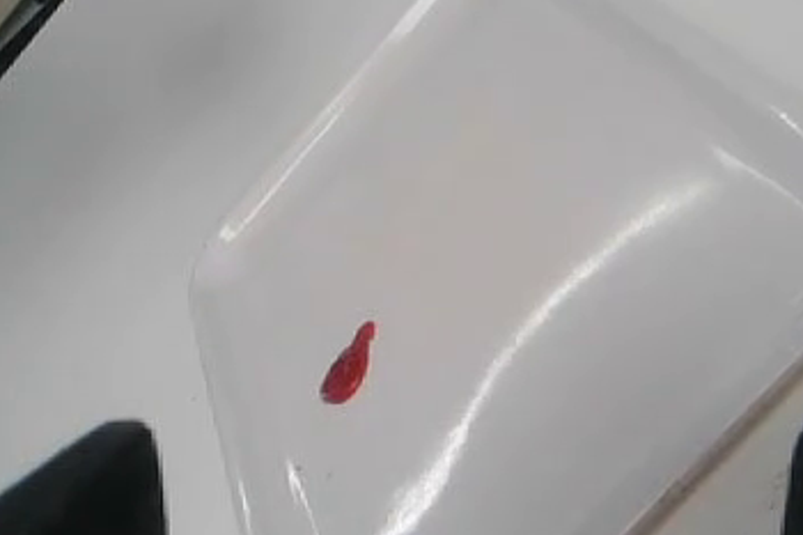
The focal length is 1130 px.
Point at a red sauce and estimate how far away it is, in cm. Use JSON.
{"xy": [347, 375], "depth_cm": 35.7}
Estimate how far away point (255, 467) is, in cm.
36.8
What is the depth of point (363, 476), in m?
0.326
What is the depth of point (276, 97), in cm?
51.2
